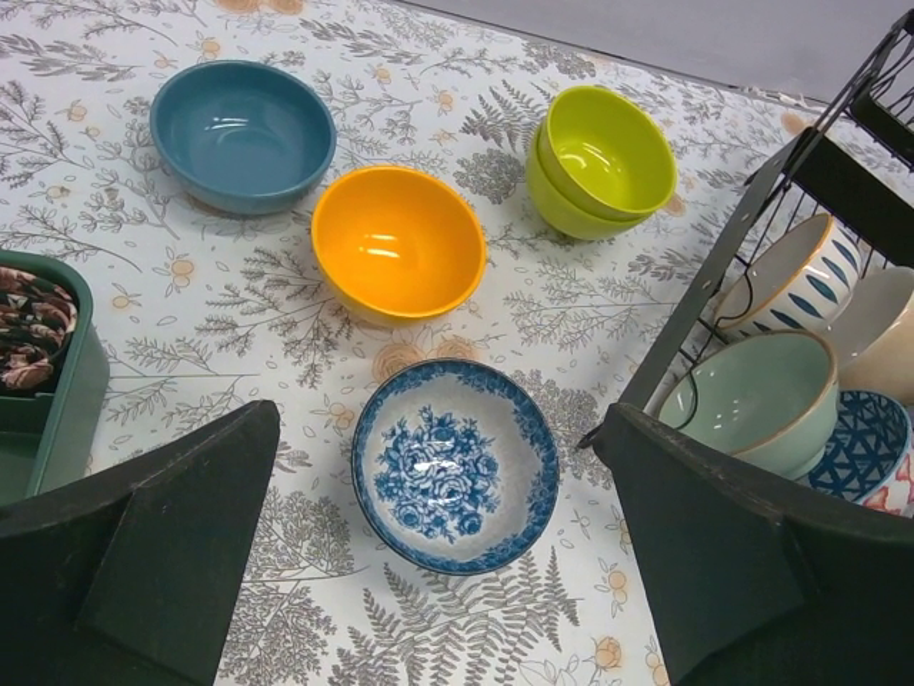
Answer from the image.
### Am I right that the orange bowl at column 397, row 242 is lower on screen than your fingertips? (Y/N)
N

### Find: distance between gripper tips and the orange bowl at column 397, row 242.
25.8 cm

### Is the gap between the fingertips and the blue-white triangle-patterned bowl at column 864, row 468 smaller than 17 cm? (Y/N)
N

